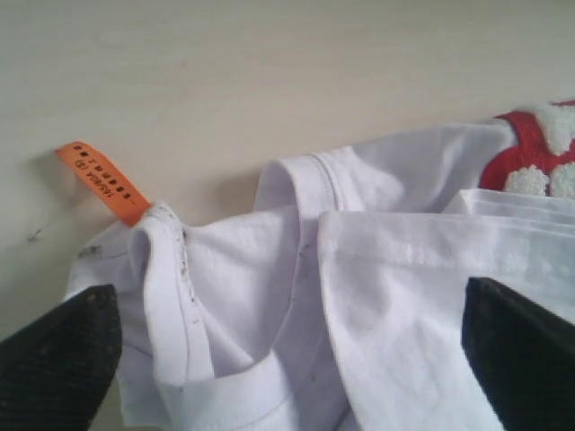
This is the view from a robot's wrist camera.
[INFO] the ribbed collar at (225, 395) offset from gripper (L/R): 2.3 centimetres left
[INFO] the small orange tag at (103, 182) offset from gripper (L/R): 8.1 centimetres left
[INFO] the small orange tag at (103, 182) distance to camera: 19.4 centimetres
